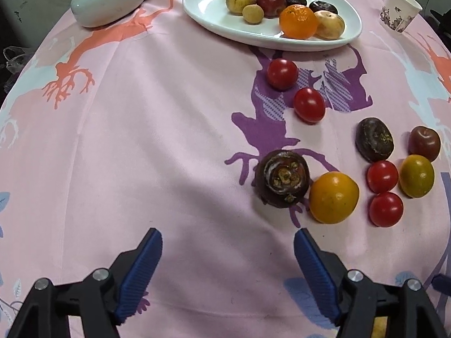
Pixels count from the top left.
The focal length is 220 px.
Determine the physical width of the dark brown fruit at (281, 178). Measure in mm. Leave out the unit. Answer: 41
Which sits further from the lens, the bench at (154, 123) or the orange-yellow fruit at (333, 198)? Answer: bench
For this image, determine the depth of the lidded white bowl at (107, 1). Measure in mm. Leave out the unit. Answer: 227
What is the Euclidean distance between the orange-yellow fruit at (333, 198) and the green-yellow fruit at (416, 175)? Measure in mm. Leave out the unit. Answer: 97
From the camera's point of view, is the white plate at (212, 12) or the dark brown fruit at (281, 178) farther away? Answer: white plate
